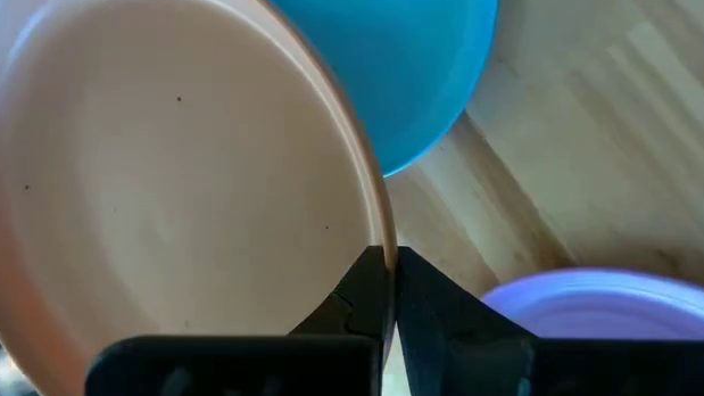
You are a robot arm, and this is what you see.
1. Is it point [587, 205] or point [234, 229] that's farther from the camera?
point [587, 205]
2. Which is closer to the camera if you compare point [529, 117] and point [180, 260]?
point [180, 260]
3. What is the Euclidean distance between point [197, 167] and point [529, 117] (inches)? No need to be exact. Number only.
7
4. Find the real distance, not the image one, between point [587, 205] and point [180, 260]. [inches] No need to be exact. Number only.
8
